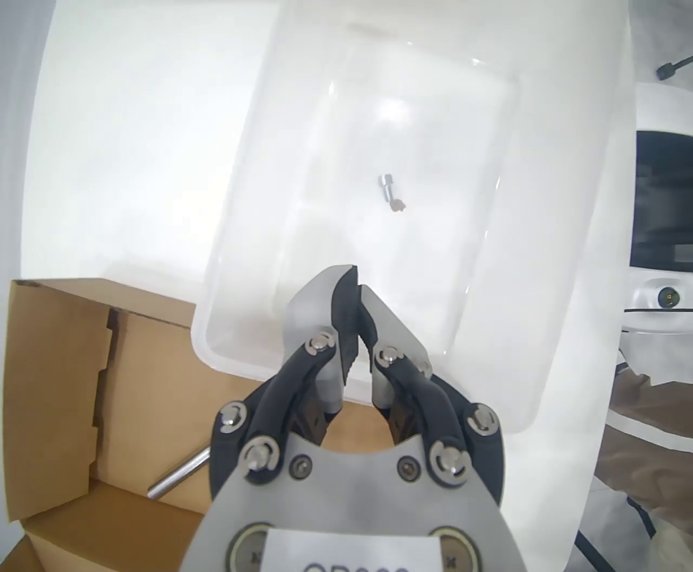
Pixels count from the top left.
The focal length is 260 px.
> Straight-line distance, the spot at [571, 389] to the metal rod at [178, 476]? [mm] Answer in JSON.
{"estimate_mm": 393}
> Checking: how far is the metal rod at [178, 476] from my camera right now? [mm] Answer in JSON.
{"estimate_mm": 223}
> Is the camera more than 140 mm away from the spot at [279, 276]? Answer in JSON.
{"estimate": true}
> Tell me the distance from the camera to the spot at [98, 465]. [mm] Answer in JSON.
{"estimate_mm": 225}
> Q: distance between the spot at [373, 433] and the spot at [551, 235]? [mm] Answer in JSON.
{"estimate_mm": 255}
